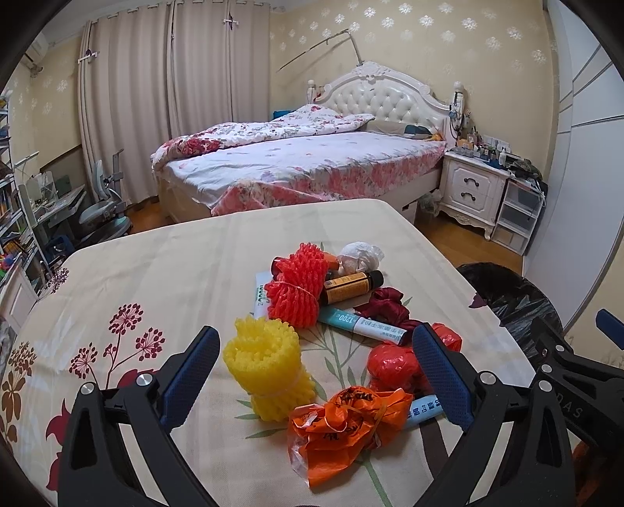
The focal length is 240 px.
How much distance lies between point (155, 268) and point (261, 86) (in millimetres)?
3282

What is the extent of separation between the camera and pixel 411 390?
6.13 inches

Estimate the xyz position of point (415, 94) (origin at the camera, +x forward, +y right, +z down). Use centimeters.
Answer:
(167.3, 93.0, -154.5)

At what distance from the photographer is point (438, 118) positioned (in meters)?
1.638

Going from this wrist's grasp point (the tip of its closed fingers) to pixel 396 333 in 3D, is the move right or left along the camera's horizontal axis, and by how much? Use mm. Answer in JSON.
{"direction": "right", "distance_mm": 70}

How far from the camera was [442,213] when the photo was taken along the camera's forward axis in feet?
5.835

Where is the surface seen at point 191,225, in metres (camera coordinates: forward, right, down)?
(0.409, -0.235, -0.069)

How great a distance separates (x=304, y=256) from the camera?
0.737 feet

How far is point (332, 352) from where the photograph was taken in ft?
0.662

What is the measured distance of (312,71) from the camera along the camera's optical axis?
235.2 centimetres

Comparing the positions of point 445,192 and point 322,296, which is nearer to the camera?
point 322,296

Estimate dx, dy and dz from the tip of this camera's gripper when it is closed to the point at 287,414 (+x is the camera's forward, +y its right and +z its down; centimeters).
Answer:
(1.4, -1.9, 7.4)

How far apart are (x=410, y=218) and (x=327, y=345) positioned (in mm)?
1473

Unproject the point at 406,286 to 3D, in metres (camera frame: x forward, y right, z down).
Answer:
(0.266, 0.107, 0.029)

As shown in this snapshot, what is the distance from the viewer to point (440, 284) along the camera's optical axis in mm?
265

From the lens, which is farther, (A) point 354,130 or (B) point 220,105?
(B) point 220,105

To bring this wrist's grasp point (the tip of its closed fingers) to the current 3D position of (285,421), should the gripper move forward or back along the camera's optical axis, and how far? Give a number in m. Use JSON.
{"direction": "forward", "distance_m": 0.020}

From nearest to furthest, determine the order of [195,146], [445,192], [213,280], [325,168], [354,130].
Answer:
[213,280] → [325,168] → [195,146] → [445,192] → [354,130]

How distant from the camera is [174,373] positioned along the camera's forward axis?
0.068 meters

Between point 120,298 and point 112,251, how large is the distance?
18.3 centimetres

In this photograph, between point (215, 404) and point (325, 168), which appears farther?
point (325, 168)

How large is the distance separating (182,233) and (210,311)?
0.221m

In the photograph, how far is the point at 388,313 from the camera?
0.211 m

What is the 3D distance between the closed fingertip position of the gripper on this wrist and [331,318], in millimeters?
98

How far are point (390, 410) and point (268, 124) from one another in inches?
90.01

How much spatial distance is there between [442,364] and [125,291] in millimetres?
372

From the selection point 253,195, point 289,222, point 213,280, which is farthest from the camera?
point 253,195
